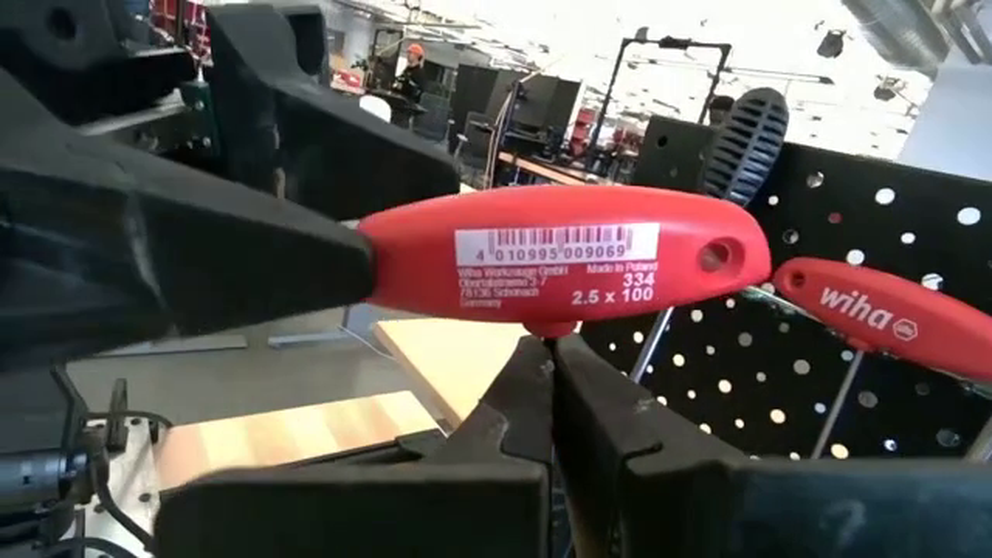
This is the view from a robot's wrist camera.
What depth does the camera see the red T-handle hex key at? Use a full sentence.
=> From the lens, the red T-handle hex key is about 86 mm away.
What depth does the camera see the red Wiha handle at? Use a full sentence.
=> From the lens, the red Wiha handle is about 169 mm away.
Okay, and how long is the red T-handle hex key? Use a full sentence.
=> The real-world length of the red T-handle hex key comes to approximately 71 mm.
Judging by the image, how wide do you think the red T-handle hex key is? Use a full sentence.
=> The true width of the red T-handle hex key is 24 mm.
